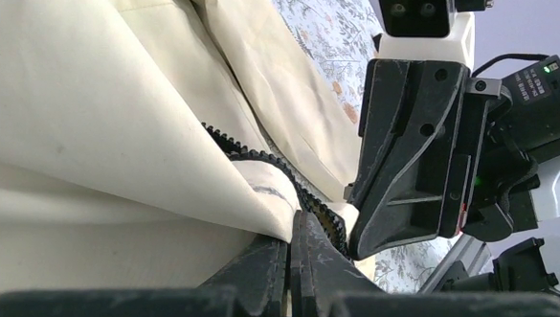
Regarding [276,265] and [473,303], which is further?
[276,265]

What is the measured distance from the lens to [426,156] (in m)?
0.235

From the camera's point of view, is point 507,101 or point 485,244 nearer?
point 507,101

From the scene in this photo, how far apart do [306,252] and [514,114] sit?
0.256m

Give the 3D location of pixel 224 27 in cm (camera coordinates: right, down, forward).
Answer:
(-4.5, -10.7, 34.3)

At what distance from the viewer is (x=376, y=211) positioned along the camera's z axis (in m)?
0.195

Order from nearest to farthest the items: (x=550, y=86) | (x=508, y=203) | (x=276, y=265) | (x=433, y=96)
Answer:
(x=276, y=265)
(x=433, y=96)
(x=550, y=86)
(x=508, y=203)

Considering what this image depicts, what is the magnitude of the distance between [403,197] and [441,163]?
0.036m

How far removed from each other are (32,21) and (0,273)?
0.094 metres

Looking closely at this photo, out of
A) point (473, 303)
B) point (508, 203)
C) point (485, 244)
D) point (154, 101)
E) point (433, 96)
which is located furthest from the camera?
point (485, 244)

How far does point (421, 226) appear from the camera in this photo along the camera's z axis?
0.233 m

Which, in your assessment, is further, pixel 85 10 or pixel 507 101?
pixel 507 101

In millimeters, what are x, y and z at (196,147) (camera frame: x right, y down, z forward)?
(-24, -3, 120)

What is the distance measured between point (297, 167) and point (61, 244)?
250 mm

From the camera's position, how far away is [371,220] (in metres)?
0.193

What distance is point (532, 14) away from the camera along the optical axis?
2.331 ft

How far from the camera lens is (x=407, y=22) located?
252 mm

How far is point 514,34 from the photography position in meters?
0.730

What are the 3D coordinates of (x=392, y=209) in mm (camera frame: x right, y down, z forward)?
(59, 26, 211)

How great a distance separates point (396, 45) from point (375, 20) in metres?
0.637

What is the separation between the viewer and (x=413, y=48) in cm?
25.5

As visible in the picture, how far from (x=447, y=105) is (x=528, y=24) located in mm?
649

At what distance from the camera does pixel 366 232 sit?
0.622 ft
